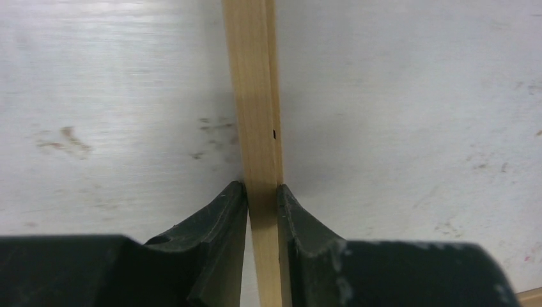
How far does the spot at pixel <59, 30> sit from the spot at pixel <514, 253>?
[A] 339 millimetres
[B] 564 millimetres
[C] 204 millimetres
[A]
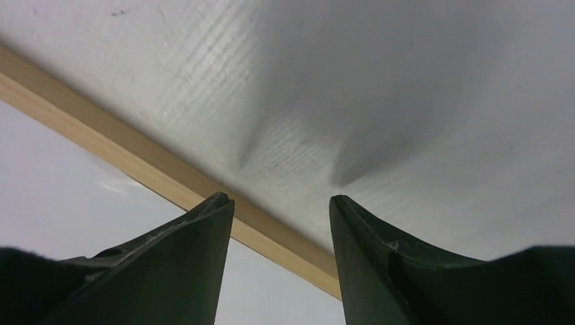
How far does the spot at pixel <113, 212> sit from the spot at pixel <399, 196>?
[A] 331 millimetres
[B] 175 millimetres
[B]
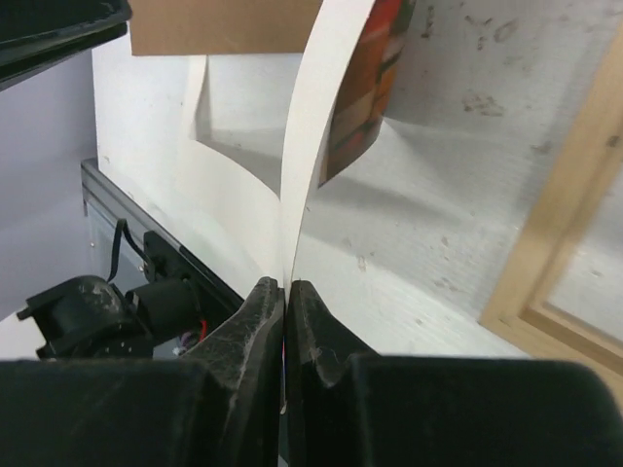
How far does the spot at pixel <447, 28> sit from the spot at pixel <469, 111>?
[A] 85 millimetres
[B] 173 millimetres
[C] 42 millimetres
[C]
